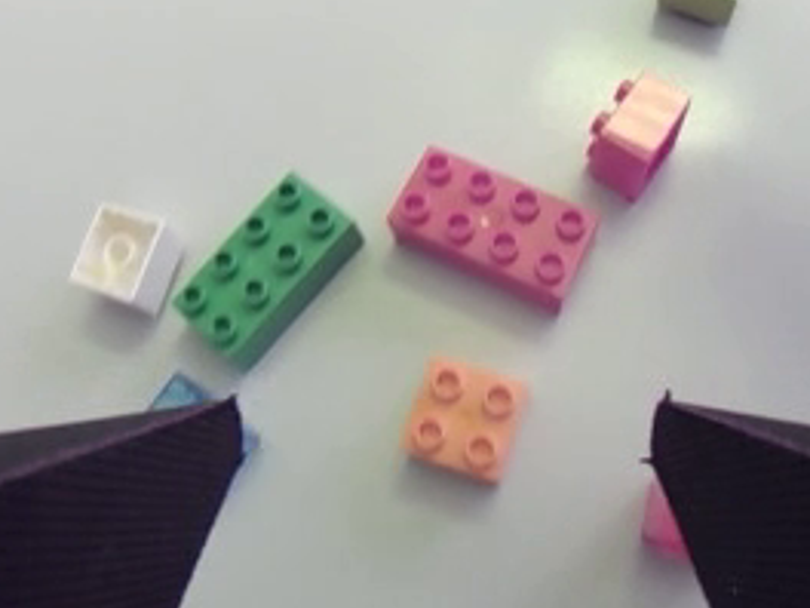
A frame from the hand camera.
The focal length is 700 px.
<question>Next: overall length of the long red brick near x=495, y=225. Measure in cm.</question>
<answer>6.4 cm</answer>
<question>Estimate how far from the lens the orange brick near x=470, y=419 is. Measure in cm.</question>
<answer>20.1 cm</answer>
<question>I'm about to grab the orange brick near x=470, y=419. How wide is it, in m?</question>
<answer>0.031 m</answer>
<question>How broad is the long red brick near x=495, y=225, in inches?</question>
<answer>1.3 in</answer>
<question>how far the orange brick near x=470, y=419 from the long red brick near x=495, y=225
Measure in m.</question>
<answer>0.062 m</answer>
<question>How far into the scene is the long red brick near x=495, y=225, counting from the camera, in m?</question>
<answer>0.223 m</answer>
